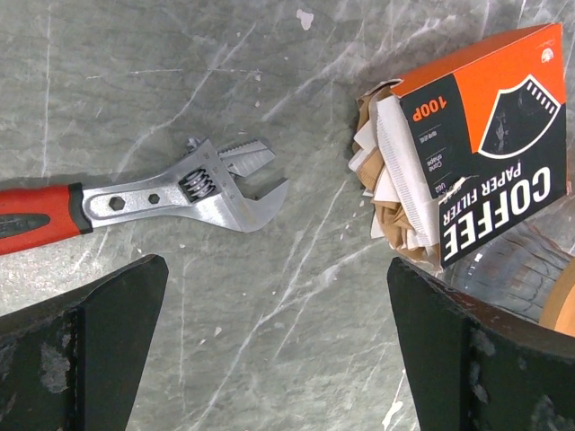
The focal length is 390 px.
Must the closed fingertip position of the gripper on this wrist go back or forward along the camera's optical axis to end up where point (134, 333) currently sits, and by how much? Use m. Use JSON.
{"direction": "back", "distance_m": 0.029}

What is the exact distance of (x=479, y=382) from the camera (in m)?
0.078

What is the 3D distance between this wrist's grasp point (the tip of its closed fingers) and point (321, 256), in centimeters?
15.4

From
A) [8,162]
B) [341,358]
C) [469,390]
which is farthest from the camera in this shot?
[341,358]

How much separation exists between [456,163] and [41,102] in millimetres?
248

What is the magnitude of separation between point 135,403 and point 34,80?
0.718 feet

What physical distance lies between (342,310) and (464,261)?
11.4cm

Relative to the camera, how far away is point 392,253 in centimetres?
32.6

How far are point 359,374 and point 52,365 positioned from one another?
1.034 ft

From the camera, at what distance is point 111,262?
24.3 centimetres

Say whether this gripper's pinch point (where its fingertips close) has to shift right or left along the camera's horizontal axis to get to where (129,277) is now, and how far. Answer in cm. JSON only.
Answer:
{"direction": "left", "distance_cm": 4.3}

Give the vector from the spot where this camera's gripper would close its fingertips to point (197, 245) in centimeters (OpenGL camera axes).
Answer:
(-5.6, -0.2, -11.2)

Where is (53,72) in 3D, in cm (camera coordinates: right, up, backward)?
(-12.4, 7.6, -20.6)

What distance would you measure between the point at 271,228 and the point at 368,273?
0.098 meters

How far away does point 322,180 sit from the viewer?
283 mm

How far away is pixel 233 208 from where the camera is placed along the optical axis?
24.6 centimetres

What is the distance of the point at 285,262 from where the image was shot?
0.950 feet

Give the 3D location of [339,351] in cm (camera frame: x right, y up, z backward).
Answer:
(4.5, -11.8, -33.3)

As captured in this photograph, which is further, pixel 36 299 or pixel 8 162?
pixel 36 299

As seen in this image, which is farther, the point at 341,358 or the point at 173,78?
the point at 341,358

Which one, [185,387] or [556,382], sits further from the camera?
[185,387]

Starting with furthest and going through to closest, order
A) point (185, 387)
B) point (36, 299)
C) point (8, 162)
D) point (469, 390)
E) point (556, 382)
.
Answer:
1. point (185, 387)
2. point (36, 299)
3. point (8, 162)
4. point (469, 390)
5. point (556, 382)

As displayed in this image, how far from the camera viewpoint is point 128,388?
116 millimetres

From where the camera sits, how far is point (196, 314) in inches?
10.80

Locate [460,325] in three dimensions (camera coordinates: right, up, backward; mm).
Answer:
(39, -25, -86)

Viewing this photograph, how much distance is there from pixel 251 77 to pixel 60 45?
0.345ft

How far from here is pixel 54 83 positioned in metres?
0.208
